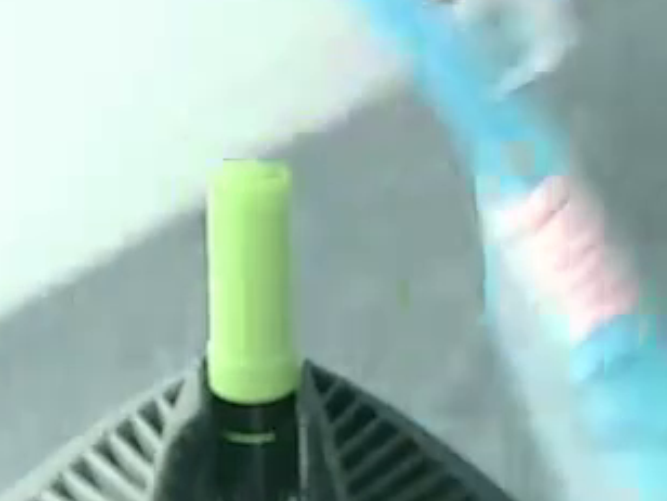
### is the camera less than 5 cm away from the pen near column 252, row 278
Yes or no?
No

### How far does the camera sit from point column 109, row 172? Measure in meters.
About 0.541 m

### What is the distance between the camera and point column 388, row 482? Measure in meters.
About 0.104 m

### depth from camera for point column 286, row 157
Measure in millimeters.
About 526 mm

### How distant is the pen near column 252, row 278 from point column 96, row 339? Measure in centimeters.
About 38.3 cm

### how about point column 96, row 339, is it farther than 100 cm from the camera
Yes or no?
No

